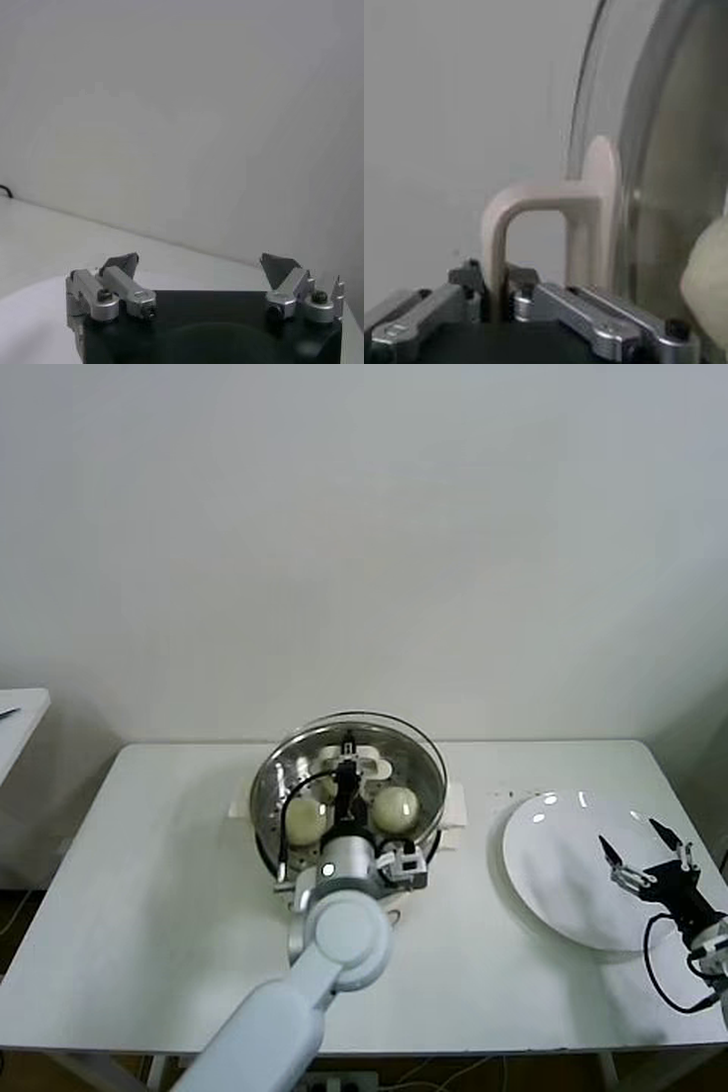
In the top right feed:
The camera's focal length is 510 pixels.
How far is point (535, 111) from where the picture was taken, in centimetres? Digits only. 49.8
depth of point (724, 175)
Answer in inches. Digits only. 13.2
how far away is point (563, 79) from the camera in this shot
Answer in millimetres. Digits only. 496
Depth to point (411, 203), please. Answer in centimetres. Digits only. 49.6
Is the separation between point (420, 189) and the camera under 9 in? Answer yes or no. no
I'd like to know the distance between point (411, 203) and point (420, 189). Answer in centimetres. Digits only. 1.7
